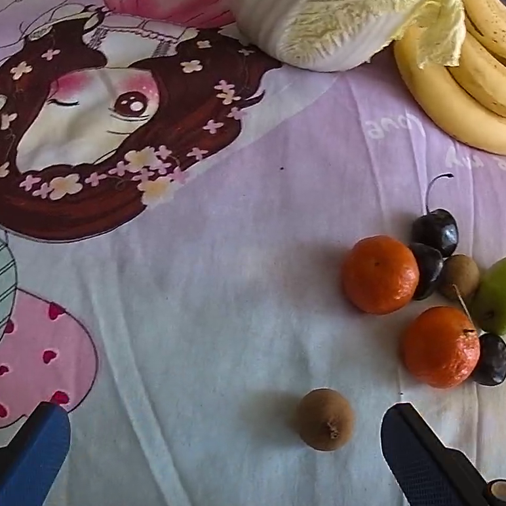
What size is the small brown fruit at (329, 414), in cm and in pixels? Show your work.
Actual size ~ 2.5 cm
Edge pixels: (303, 441), (346, 398)
Size in pixels = sqrt((346 - 303)**2 + (441 - 398)**2) = 61 px
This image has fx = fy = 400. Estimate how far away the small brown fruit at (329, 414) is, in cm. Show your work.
Depth = focal length * actual size / size in pixels = 400 * 2.5 / 61 = 16.4 cm
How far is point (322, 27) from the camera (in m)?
0.19
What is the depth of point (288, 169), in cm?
21.1
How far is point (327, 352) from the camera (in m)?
0.18
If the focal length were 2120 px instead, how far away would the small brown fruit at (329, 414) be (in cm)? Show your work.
Depth = focal length * actual size / size in pixels = 2120 * 2.5 / 61 = 86.9 cm
